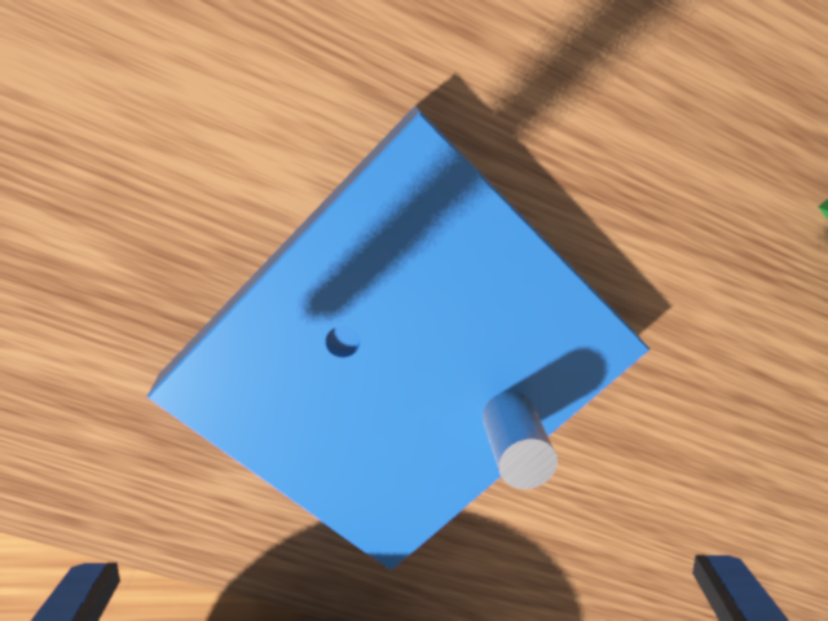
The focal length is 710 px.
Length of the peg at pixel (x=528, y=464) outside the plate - 2.1 centimetres
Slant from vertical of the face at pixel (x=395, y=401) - 90 degrees
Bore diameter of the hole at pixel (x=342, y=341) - 0.8 centimetres
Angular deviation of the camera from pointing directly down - 23 degrees
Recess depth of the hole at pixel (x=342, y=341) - 0.3 centimetres
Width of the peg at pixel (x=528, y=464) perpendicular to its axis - 1.3 centimetres
